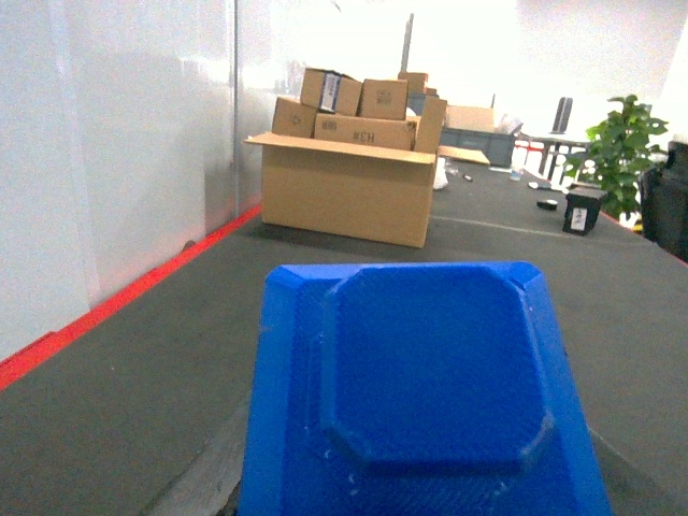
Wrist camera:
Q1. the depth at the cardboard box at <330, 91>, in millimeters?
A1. 1120mm.

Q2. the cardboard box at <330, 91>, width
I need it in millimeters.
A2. 94mm.

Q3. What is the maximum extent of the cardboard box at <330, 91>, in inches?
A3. 5.9in.

